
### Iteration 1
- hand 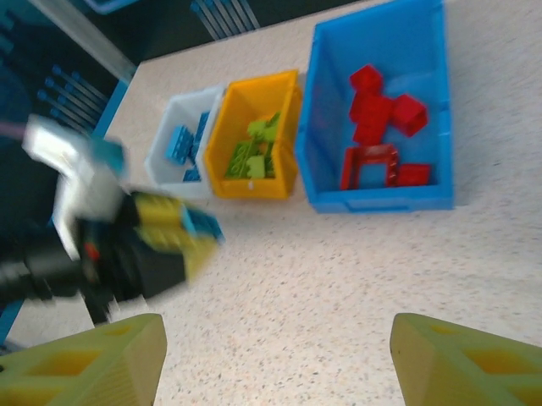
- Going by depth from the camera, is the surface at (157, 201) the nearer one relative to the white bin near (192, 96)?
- yes
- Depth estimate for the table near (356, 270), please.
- ~0.386 m

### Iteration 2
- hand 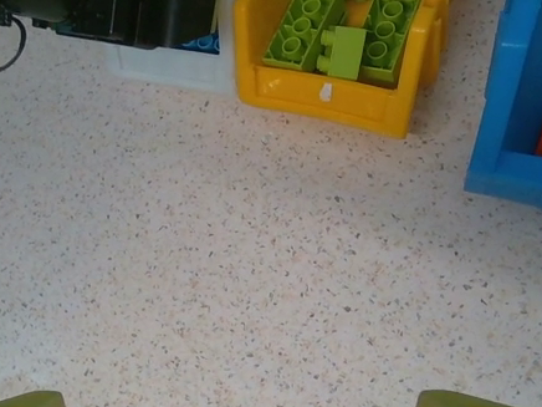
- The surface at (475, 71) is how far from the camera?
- ~0.337 m
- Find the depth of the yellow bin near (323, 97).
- ~0.315 m
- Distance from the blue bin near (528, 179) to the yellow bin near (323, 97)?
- ~0.127 m
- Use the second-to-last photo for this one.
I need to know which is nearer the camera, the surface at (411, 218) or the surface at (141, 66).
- the surface at (411, 218)
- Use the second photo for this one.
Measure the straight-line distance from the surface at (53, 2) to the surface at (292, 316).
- ~0.227 m
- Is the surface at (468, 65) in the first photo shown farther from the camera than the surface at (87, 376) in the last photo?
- yes
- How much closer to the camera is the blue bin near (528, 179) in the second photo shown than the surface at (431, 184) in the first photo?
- 0.131 m
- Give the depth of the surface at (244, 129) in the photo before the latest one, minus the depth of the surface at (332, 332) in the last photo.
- 0.227 m
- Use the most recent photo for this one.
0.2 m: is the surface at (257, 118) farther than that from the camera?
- yes
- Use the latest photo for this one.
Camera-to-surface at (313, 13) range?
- ~0.342 m
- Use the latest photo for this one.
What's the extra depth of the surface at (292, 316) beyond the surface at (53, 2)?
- ~0.074 m
